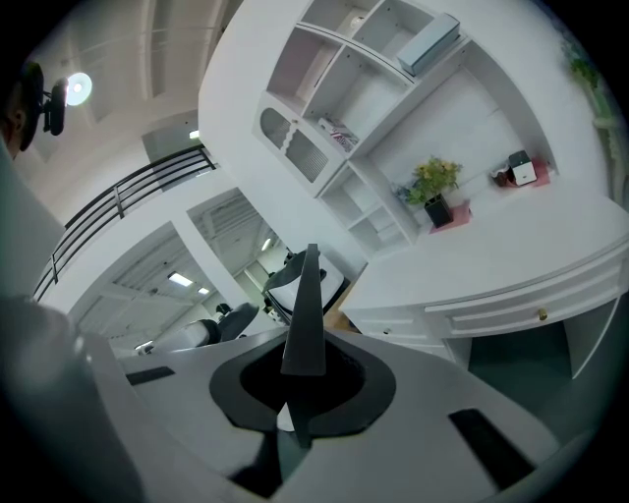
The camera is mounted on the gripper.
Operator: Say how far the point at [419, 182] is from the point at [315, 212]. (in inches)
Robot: Roughly 34.3 in in a straight line.
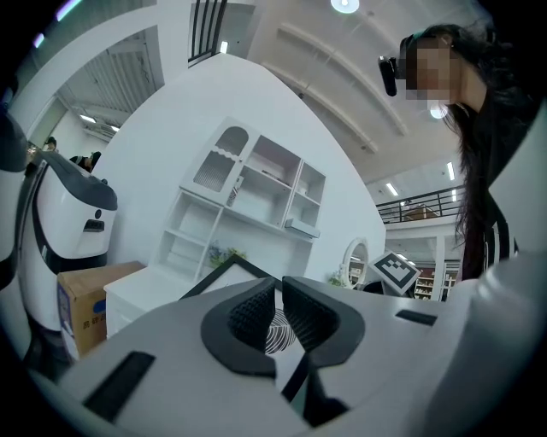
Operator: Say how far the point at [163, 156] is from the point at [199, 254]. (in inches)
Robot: Roughly 36.2 in in a straight line.
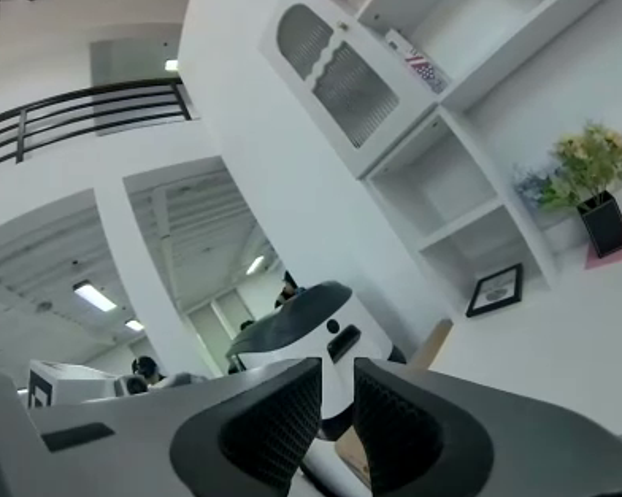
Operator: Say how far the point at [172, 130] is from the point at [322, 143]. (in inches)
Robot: Roughly 59.4 in in a straight line.
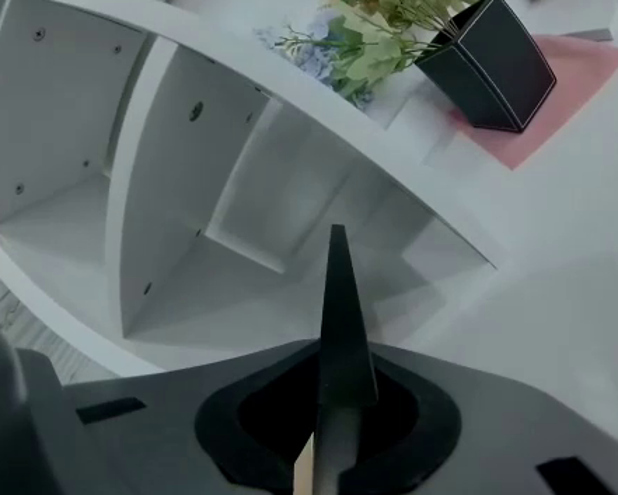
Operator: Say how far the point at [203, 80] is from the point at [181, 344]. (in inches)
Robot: Roughly 9.9 in in a straight line.
